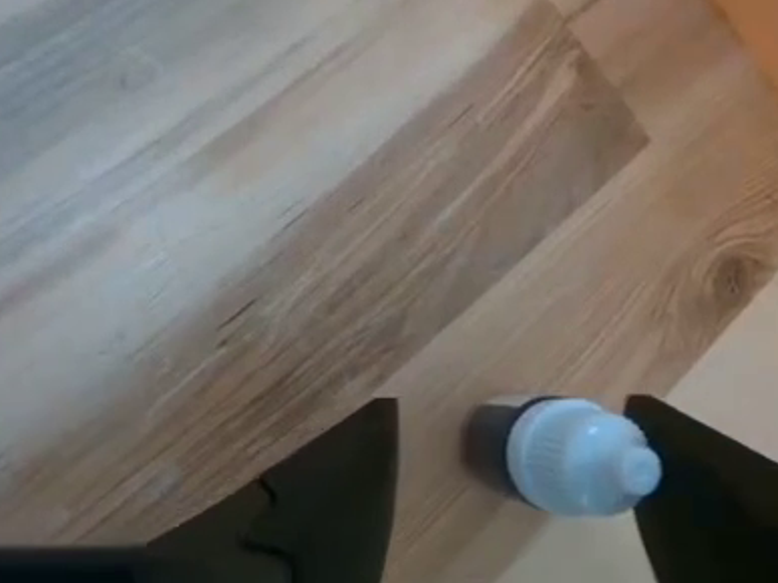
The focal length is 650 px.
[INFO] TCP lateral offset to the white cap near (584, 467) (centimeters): right by 0.8
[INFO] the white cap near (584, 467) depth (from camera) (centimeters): 9.2
